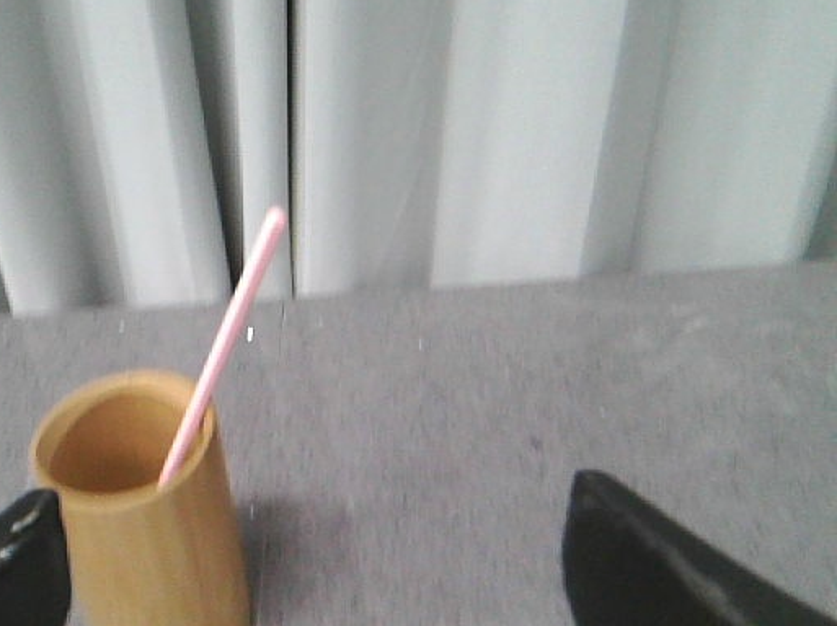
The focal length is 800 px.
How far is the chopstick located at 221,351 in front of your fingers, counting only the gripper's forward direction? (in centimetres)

21.5cm.

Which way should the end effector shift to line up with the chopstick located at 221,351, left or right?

From what I can see, left.

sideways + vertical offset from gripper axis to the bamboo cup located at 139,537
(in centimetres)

Go 7.1cm to the left and 11.9cm down.

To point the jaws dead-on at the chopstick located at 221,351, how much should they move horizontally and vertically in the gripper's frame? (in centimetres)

Shift 4.2cm to the left and 6.1cm down.

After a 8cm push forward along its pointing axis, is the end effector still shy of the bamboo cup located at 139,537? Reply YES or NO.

YES

